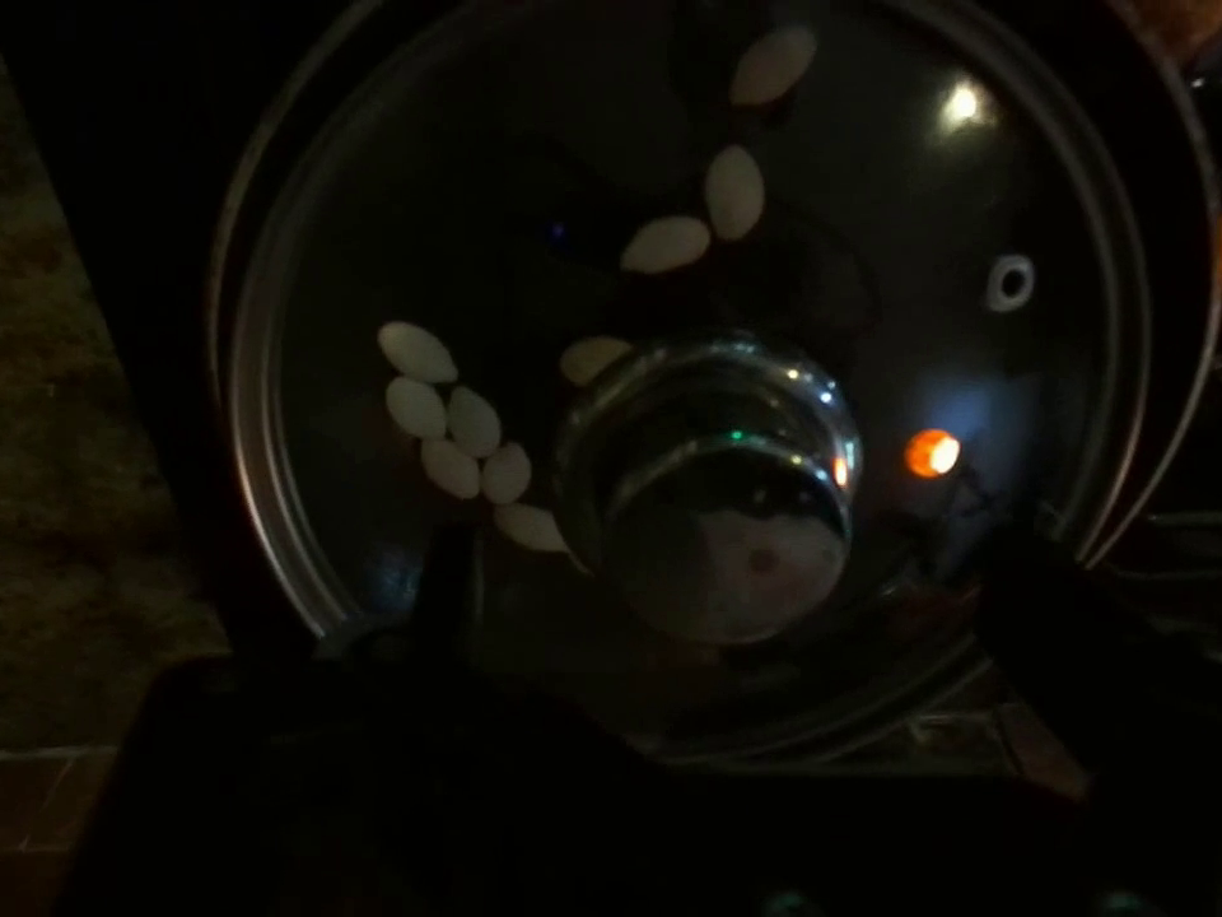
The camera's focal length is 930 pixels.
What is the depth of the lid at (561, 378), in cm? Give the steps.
True size ≈ 18.9 cm
Edge pixels: (228, 378), (1142, 378)
Size in the image = 1142 − 228 = 914 px
Depth = focal length × true size / size in the image = 930 × 18.9 / 914 = 19.2 cm
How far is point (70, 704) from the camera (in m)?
0.400
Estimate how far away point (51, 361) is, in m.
0.302
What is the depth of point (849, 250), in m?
0.200
